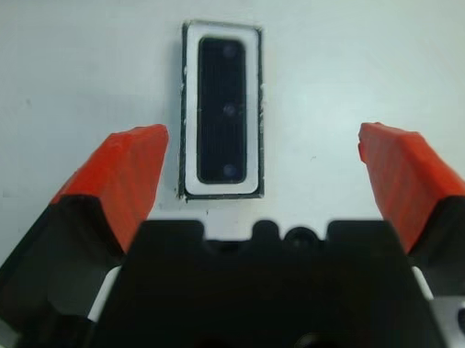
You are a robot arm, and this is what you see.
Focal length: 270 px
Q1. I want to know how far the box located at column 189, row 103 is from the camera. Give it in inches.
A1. 6.3

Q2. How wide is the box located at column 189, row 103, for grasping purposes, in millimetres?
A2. 47

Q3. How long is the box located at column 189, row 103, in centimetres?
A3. 10.7

